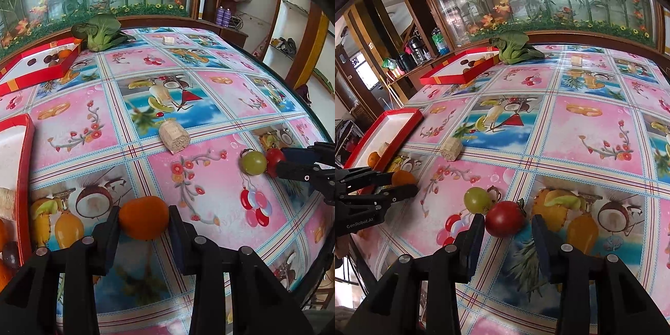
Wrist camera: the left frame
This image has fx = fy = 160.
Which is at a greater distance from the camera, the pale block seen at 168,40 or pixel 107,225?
the pale block seen at 168,40

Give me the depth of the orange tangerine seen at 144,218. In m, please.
0.096 m

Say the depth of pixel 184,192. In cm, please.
13.9 cm

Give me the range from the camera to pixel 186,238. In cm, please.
8.2 cm

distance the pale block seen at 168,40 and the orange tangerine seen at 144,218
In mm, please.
428 mm

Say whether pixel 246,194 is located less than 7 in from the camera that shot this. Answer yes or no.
yes

